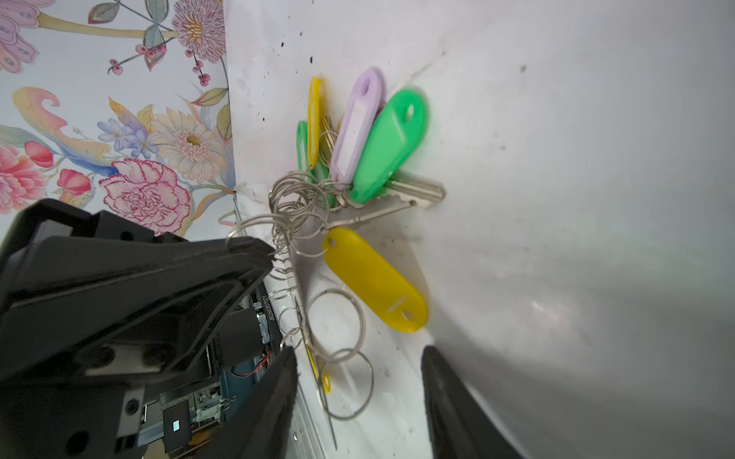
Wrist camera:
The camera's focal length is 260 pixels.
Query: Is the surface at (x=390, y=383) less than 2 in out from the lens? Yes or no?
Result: No
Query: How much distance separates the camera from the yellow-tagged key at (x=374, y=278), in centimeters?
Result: 10.0 cm
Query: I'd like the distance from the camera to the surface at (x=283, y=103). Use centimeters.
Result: 20.2 cm
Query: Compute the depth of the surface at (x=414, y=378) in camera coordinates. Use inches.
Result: 4.1 in
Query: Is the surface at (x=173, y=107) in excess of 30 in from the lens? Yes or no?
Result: No
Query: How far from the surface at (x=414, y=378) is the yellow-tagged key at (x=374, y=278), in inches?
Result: 1.7 in
